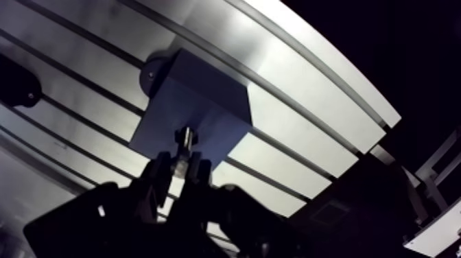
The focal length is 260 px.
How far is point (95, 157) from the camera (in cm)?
31.7
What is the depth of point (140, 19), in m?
0.214
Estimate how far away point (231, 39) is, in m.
0.226
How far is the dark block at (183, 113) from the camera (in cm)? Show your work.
Actual span ≈ 7.3 cm
Opposite edges: (154, 96), (236, 144)
Span in the image = √((236 − 154)² + (144 − 96)²) = 95 px
Depth = focal length × actual span / span in the image = 260 × 7.3 / 95 = 20.0 cm
